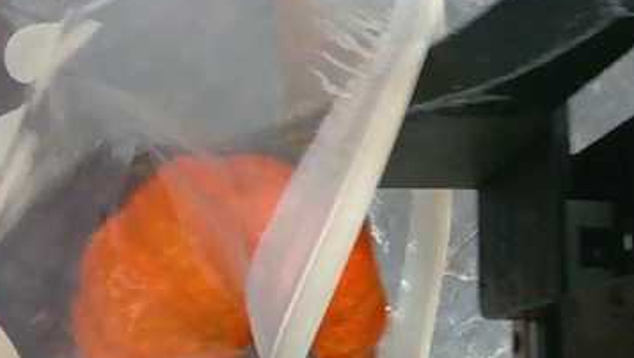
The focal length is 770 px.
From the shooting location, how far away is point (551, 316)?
0.589 feet

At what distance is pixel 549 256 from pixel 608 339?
0.108ft

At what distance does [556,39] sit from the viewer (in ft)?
0.460

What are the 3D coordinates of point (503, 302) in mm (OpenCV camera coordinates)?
(47, 32, 195)

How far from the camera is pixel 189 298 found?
6.20 inches

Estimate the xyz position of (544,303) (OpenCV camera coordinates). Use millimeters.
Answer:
(51, 28, 171)

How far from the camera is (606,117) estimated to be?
1.488 feet

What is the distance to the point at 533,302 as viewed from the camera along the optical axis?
0.177m

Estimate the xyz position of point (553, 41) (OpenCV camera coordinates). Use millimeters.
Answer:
(42, -24, 141)

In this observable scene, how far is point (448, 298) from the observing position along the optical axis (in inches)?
15.37

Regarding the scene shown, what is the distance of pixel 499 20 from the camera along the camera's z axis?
0.509 feet

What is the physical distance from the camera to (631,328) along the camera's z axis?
0.134 metres

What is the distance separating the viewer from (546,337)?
0.609ft
